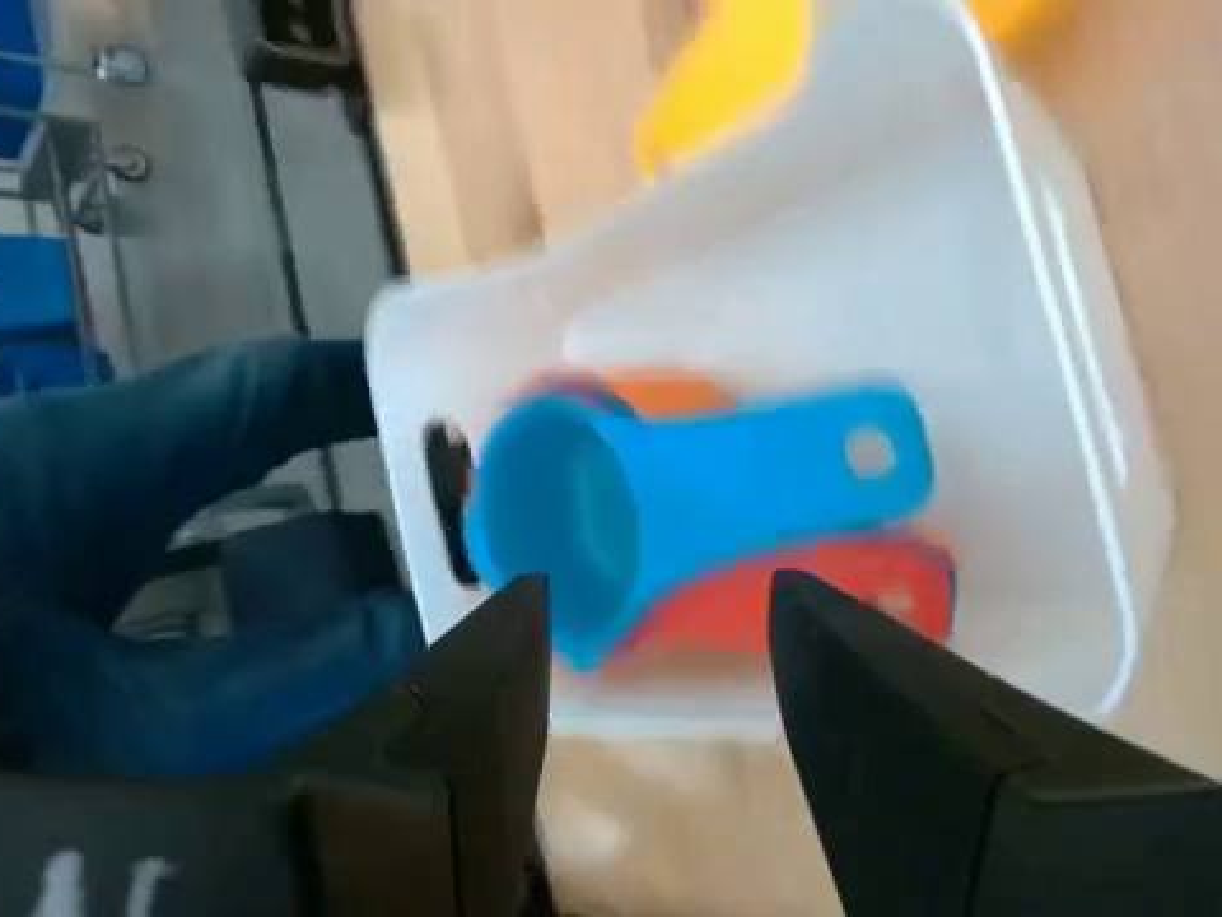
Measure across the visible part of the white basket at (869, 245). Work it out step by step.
Physical size ≈ 19.1 cm
Edge pixels: (402, 287), (1135, 374)
Size in pixels = √((1135 − 402)² + (374 − 287)²) = 738 px
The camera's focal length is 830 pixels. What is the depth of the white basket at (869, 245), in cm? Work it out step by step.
Distance from the camera = focal length × physical size / size in pixels = 830 × 19.1 / 738 = 21.5 cm
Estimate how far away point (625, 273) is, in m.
0.27
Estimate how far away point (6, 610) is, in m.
0.64
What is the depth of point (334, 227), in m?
1.85
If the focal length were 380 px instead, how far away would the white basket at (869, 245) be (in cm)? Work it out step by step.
Distance from the camera = focal length × physical size / size in pixels = 380 × 19.1 / 738 = 9.8 cm
